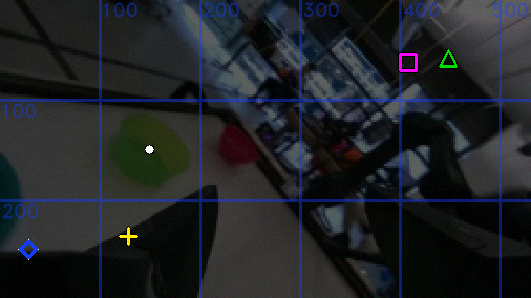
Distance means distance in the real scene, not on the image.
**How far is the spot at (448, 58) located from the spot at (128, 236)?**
175.4 inches

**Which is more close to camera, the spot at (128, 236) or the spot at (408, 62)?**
the spot at (128, 236)

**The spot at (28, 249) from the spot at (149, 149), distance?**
7.8 inches

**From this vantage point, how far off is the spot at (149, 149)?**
16.4 inches

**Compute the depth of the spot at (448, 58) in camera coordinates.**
140.2 inches

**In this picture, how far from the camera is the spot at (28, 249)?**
9.7 inches

